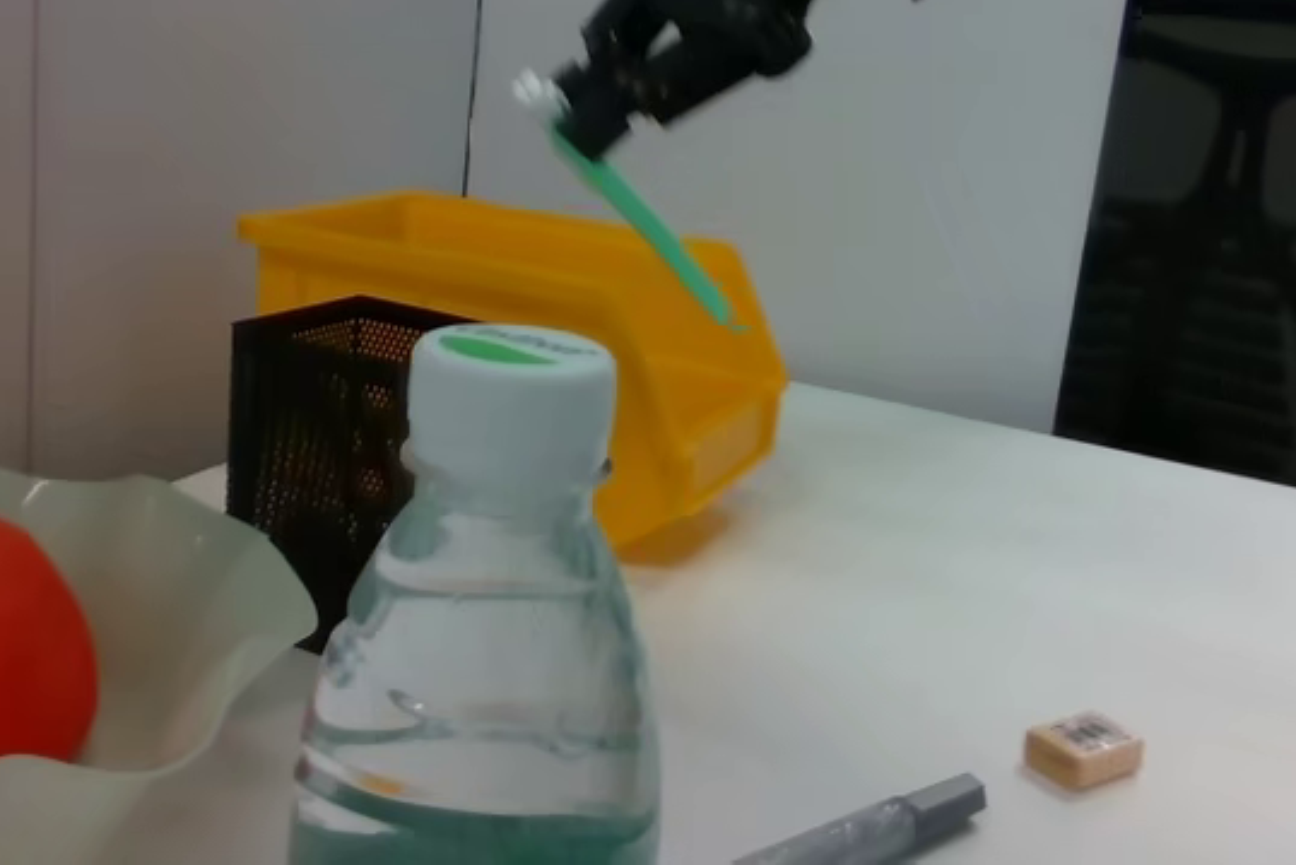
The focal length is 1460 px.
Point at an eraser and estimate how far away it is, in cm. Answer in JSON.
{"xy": [1087, 750], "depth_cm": 46.1}
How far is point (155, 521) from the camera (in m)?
0.476
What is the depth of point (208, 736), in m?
0.340
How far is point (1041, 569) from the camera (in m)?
0.642
